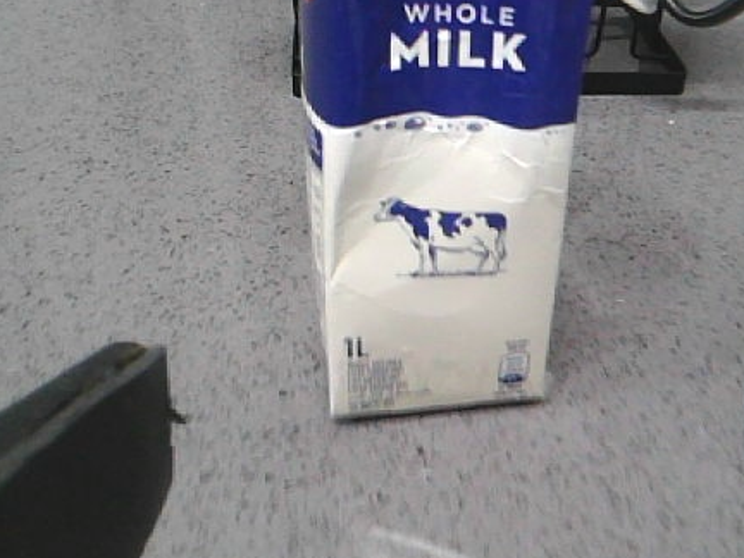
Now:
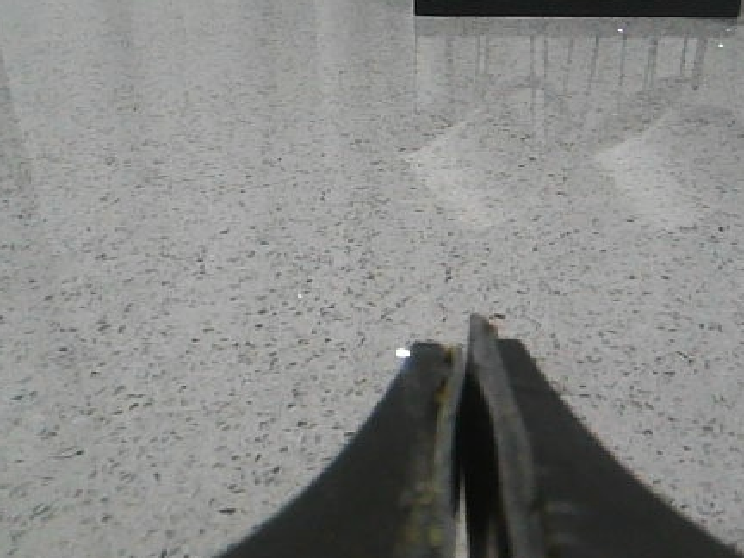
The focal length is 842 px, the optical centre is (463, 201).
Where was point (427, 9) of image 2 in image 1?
hidden
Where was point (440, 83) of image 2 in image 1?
hidden
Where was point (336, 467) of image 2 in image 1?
on the gripper
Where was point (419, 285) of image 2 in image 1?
out of view
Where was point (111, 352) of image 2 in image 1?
out of view
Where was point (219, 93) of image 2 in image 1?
[7, 292]
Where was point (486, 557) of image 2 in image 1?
on the gripper
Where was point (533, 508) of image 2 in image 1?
on the gripper
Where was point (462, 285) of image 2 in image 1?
out of view
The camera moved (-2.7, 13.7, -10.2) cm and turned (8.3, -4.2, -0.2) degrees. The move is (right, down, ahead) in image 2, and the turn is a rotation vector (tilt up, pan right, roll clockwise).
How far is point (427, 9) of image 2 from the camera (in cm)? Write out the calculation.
Match in image 1: hidden, so can't triangulate
Depth by eye ≈ 57.8 cm
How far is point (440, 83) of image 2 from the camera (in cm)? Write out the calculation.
Match in image 1: hidden, so can't triangulate
Depth by eye ≈ 45.3 cm
